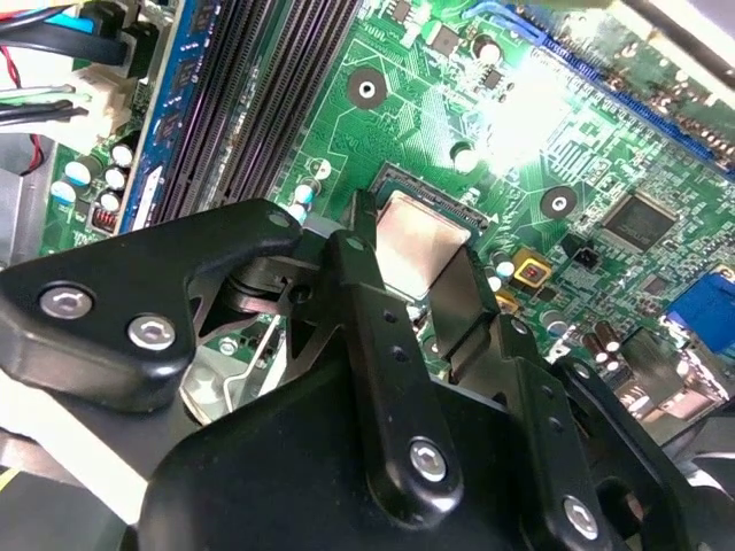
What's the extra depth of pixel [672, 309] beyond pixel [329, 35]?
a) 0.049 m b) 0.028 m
a
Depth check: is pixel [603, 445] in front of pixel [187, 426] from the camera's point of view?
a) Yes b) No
b
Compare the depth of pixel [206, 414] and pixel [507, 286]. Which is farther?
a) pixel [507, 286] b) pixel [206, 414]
b
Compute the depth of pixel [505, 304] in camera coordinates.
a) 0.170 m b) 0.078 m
a
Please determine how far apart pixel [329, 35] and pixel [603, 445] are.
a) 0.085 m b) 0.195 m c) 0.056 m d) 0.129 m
d
